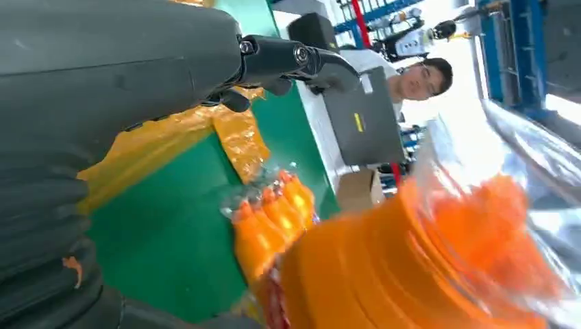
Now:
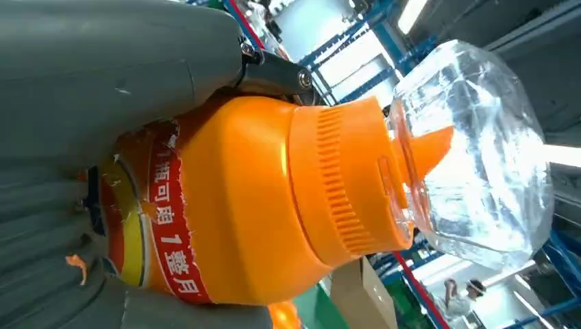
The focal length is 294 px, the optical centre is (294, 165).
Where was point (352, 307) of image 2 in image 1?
[354, 211]
